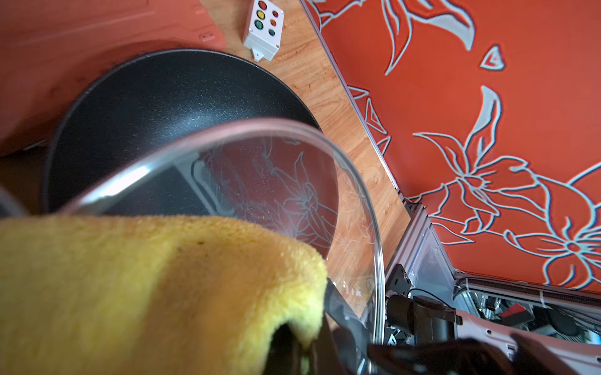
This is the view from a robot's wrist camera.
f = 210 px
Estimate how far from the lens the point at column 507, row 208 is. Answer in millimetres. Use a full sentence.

The point at column 507, row 208 has a depth from the camera of 512 mm.

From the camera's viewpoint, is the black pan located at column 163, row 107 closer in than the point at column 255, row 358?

No

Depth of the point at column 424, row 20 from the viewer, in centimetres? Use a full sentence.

Measured from the camera, the point at column 424, row 20 is 42.8 cm away.

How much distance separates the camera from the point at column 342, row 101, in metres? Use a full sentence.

From the lens, the point at column 342, row 101 is about 0.514 m away.

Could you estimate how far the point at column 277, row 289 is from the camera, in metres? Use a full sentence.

The range from the camera to the point at column 277, row 289 is 0.070 m.

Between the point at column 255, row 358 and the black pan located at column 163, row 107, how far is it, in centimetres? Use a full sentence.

Taking depth into account, the black pan located at column 163, row 107 and the point at column 255, row 358 are 26.8 cm apart.

